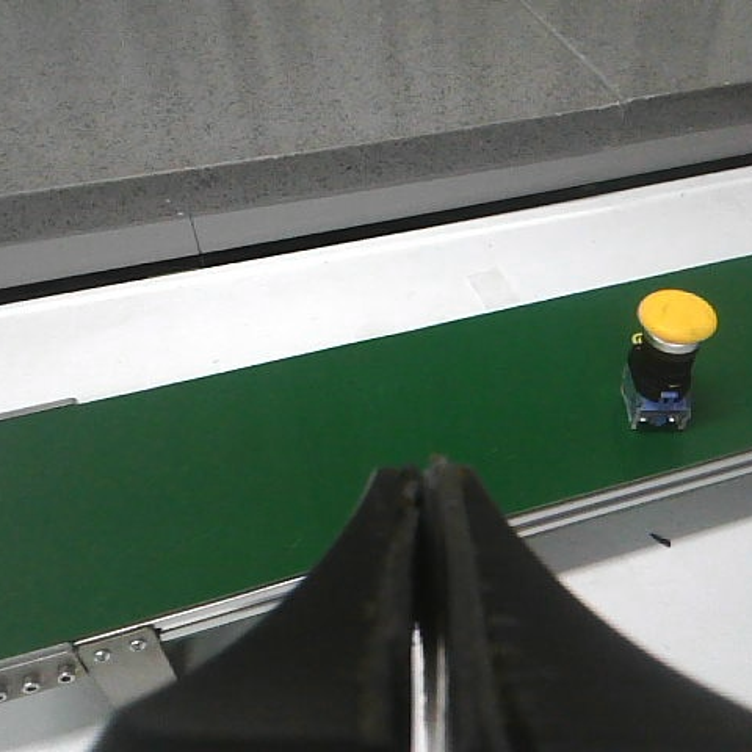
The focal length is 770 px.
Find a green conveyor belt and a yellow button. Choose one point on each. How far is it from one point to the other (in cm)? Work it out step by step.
Green conveyor belt: pixel (80, 520), depth ≈ 39.1 cm
Yellow button: pixel (676, 317), depth ≈ 39.4 cm
Gap across the image ≈ 31.9 cm
Depth gap = 39.4 − 39.1 = 0.3 cm
Total distance = √(gap across the image² + depth gap²) = √(31.9² + 0.3²) = 31.9 cm
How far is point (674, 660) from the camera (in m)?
0.40
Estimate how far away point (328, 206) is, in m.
0.65
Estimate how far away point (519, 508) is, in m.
0.39
